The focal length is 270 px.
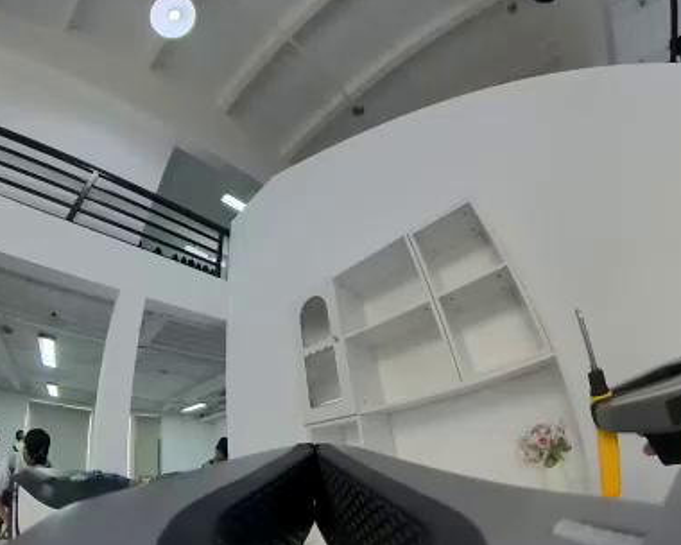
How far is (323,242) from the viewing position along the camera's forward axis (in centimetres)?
178.1

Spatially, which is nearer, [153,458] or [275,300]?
[275,300]

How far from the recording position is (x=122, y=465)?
104.0 cm

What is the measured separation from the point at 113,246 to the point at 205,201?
2.490 meters

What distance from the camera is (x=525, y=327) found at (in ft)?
2.936

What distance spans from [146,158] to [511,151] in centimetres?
355.8

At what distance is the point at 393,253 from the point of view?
1190 mm

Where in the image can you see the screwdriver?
(610, 454)

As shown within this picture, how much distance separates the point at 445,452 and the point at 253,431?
49.22 inches

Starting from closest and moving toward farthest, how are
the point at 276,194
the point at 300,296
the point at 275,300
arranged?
the point at 300,296 < the point at 275,300 < the point at 276,194

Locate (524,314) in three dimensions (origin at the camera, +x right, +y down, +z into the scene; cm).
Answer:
(68.7, 13.5, 91.5)

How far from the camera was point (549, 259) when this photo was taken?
0.923 m

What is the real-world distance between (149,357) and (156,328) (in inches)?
50.50

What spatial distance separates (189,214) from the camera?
2.687 m

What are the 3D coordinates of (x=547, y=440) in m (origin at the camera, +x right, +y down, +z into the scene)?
(0.602, 0.440, 0.581)

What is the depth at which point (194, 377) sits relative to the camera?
3.817 meters

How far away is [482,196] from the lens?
1.197 m

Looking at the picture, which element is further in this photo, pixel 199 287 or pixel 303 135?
pixel 303 135
